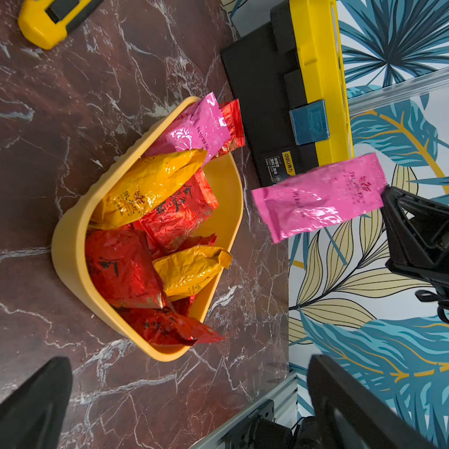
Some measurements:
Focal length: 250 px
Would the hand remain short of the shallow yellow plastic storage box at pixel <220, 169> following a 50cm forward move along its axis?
no
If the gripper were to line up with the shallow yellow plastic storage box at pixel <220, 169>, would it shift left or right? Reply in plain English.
Right, no doubt.
